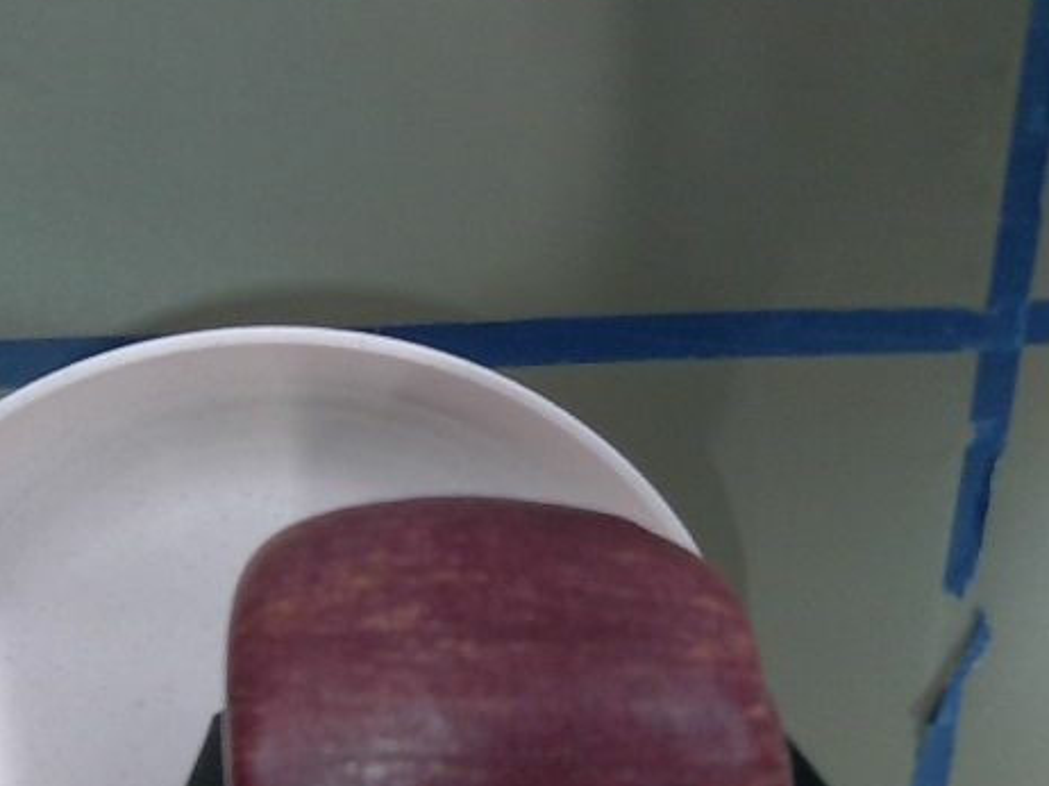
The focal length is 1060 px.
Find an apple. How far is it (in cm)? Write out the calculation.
Pixel: (512, 762)
Edges: (230, 776), (791, 776)
Apparent size = 791 − 230 = 561 px
Actual size ≈ 6.5 cm
Distance from the camera = focal length × actual size ÷ apparent size = 1060 × 6.5 ÷ 561 = 12.3 cm
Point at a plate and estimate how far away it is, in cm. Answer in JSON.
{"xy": [5, 682], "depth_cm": 22.8}
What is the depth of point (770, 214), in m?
0.22
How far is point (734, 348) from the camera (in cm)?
22.8
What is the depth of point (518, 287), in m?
0.22
